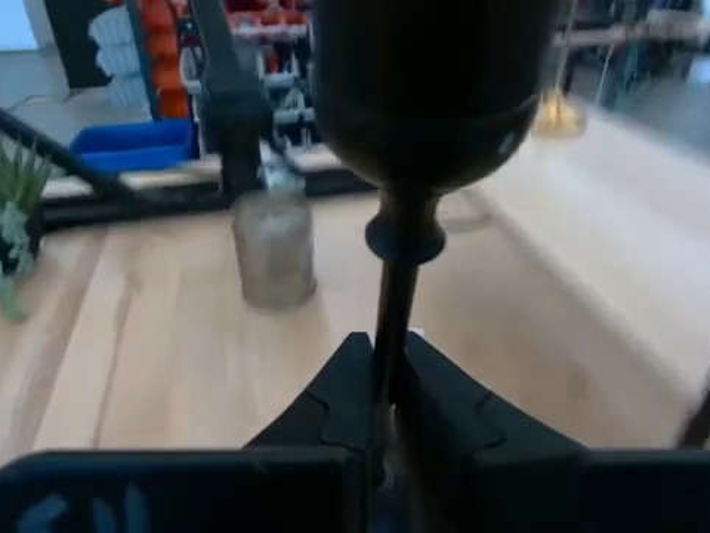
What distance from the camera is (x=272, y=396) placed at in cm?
37.2

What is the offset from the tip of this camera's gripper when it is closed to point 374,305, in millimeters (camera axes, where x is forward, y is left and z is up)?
(357, -14, -18)

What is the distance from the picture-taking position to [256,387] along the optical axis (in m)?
0.379

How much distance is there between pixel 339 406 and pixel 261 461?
36 mm

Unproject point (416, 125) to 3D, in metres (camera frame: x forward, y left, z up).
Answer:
(0.067, -0.008, 0.020)

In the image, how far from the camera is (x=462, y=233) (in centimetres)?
57.9

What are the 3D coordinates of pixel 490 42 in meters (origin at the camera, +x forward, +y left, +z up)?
(0.062, -0.017, 0.029)

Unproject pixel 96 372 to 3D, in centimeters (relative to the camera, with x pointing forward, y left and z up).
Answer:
(39.0, 21.6, -8.9)

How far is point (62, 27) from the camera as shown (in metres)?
3.145

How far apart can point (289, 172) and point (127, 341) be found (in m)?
0.332

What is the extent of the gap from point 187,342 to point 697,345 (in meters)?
0.365

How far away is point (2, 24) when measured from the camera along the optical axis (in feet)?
12.103

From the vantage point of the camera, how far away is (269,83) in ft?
7.313

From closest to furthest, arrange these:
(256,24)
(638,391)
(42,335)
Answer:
(638,391)
(42,335)
(256,24)

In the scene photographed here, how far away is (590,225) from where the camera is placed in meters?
0.295

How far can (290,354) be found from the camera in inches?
16.11

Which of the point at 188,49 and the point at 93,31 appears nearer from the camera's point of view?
the point at 188,49

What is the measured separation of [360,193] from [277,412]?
1.257 feet

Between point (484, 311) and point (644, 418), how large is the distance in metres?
0.150

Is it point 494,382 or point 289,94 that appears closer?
point 494,382

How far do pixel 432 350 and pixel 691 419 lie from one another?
15.1 cm

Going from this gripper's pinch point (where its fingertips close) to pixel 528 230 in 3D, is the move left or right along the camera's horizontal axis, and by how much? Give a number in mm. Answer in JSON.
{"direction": "right", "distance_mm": 98}

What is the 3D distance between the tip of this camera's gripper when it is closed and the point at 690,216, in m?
0.283

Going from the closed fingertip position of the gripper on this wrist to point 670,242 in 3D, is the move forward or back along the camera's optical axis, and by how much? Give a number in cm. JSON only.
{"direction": "forward", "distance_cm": 16.9}

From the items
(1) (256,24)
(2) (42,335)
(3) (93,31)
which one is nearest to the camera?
(2) (42,335)

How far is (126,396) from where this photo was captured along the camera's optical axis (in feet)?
1.214
